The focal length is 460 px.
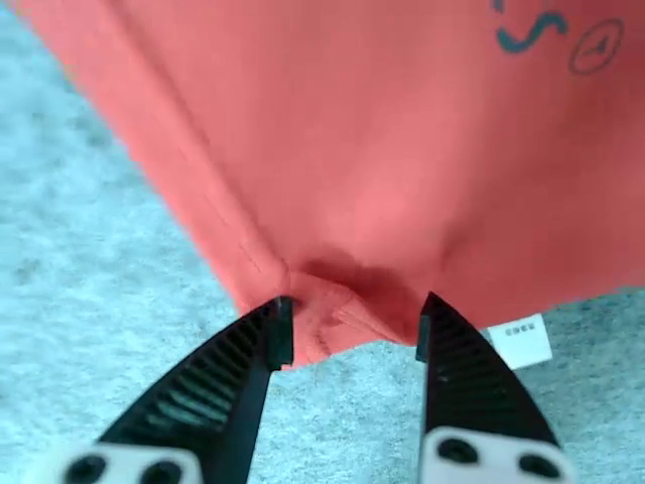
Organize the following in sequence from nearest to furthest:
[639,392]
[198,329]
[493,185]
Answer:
[493,185] < [198,329] < [639,392]

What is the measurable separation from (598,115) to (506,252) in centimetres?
4.3

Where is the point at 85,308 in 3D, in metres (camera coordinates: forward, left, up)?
(0.145, 0.071, -0.023)

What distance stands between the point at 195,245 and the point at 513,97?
92 millimetres

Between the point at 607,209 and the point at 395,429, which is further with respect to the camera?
the point at 395,429

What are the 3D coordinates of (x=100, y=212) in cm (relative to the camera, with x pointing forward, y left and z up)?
(12.4, 5.6, 0.6)

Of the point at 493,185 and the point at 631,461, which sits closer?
the point at 493,185

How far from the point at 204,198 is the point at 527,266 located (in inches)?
3.89

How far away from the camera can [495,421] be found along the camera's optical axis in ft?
0.27

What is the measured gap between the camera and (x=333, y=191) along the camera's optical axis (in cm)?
12.3

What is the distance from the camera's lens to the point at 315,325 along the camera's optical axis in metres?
0.14

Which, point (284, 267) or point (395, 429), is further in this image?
point (395, 429)

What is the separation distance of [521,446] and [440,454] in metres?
0.01

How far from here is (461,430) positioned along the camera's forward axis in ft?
0.26

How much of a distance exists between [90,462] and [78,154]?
0.07 metres

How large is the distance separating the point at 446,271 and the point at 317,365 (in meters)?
0.06

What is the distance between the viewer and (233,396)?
91 millimetres

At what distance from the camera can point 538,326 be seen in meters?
0.17

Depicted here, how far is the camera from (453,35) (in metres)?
0.10

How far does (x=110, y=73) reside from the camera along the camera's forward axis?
10.1 centimetres

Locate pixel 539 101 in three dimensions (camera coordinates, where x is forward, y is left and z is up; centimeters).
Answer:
(11.0, -5.4, 3.2)

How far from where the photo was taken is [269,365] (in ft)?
0.38

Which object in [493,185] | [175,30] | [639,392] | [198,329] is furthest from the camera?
[639,392]
